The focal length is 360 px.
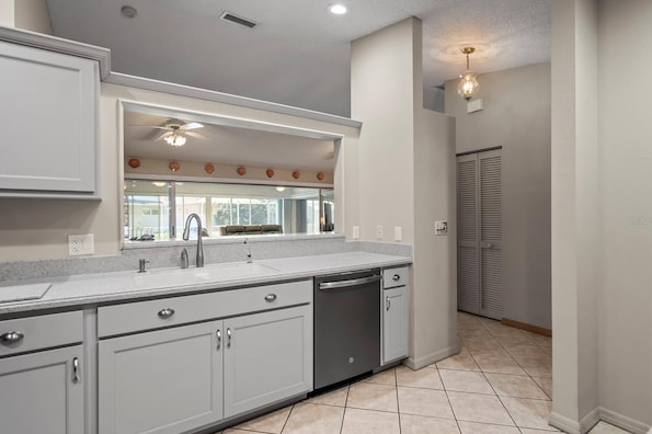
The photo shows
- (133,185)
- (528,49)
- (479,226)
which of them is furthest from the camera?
(133,185)

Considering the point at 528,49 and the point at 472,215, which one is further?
the point at 472,215

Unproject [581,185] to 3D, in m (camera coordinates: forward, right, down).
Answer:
(2.12, 1.48, -0.18)

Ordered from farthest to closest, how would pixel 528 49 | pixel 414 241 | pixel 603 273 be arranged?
1. pixel 528 49
2. pixel 414 241
3. pixel 603 273

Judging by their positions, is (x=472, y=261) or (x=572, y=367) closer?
(x=572, y=367)

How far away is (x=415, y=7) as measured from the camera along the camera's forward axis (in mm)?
2873

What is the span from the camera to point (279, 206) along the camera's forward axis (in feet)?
28.4

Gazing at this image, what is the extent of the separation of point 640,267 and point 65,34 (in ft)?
15.4

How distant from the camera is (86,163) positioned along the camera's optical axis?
187 cm

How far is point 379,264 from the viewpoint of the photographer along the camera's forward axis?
274 centimetres

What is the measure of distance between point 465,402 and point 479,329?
1.76 m

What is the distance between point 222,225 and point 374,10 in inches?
235

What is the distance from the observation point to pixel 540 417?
7.39ft

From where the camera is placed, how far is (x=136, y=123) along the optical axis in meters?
4.70

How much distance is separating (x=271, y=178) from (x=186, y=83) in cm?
380

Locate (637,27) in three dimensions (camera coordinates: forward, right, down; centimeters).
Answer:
(213, 180, -109)

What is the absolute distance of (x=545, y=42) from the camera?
11.5ft

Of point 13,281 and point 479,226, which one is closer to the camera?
point 13,281

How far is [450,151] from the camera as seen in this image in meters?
3.31

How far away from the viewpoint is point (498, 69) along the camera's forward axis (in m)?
4.19

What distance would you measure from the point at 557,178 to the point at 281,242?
198cm

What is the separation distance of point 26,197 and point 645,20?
3.49 metres

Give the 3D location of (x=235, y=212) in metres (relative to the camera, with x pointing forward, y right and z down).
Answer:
(8.04, -2.06, -0.11)
